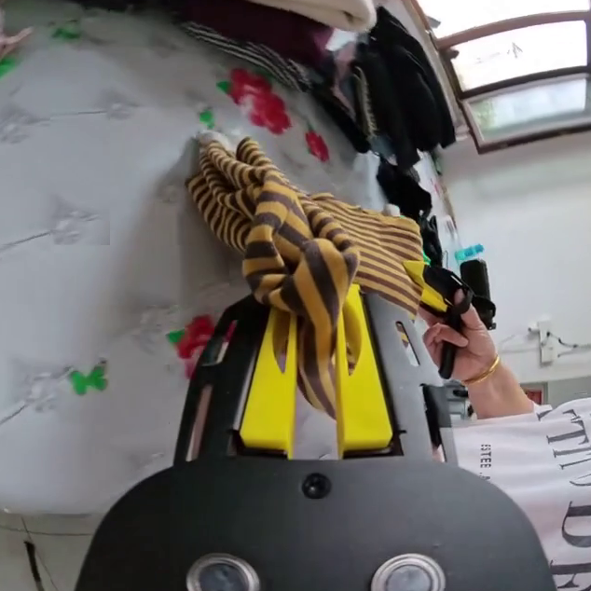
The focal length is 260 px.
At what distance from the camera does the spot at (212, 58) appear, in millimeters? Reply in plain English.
The range from the camera to the spot at (212, 58) is 304 mm.
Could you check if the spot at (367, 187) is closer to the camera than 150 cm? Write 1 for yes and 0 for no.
1
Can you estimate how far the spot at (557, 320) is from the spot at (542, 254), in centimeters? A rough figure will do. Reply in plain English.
The spot at (557, 320) lies at a distance from the spot at (542, 254) of about 58 cm.
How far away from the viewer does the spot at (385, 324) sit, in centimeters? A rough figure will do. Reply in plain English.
From the viewpoint of this photo, the spot at (385, 324) is 9 cm away.
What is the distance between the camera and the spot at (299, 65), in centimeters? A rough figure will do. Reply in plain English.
Seen from the camera, the spot at (299, 65) lies at a depth of 38 cm.
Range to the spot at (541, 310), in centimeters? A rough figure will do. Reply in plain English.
Measured from the camera, the spot at (541, 310) is 160 cm away.
